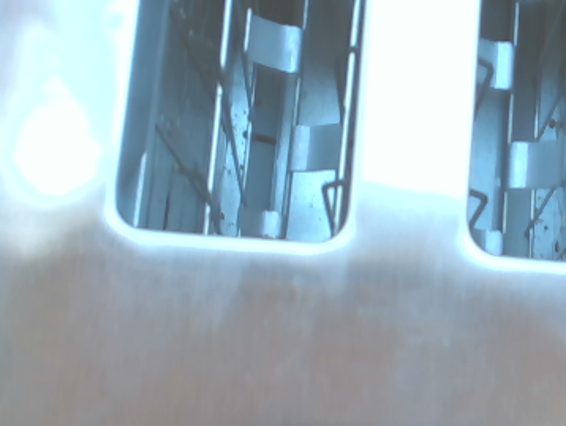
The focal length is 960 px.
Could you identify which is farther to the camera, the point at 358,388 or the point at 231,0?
the point at 231,0

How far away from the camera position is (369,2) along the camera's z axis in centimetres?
15.8

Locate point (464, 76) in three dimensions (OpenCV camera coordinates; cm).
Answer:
(2.9, -2.2, 15.4)

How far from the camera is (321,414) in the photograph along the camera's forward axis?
14.2 centimetres

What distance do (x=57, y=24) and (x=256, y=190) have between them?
0.14 m

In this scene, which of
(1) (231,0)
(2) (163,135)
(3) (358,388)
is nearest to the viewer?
(3) (358,388)

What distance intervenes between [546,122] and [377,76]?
152 mm

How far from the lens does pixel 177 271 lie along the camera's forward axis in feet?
0.49

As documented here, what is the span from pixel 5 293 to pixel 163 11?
2.20 inches

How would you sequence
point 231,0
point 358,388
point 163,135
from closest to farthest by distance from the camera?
1. point 358,388
2. point 163,135
3. point 231,0

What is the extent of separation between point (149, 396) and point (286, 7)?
14.2cm

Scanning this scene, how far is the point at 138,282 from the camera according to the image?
0.15 metres

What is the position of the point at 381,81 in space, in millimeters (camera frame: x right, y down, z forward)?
(16, -21, 154)

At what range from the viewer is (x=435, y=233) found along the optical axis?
0.484 ft

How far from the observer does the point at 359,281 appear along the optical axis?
14.6 centimetres

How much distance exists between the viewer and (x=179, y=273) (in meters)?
0.15

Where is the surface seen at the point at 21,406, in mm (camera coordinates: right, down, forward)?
(-39, 29, 147)

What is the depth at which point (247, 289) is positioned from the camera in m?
0.15

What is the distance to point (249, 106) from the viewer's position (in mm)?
306

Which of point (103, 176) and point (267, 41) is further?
point (267, 41)

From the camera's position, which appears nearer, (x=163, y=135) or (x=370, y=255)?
(x=370, y=255)
